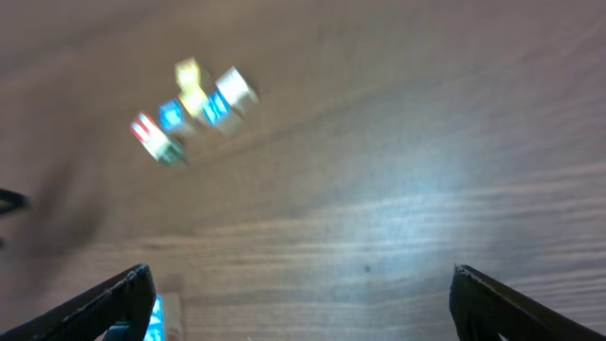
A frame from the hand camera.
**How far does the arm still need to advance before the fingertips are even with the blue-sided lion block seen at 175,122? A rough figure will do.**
0.30 m or so.

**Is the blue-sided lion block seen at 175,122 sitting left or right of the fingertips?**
Looks like left.

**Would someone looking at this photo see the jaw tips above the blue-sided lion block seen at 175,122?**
No.

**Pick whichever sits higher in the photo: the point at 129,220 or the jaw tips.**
The point at 129,220 is higher in the photo.

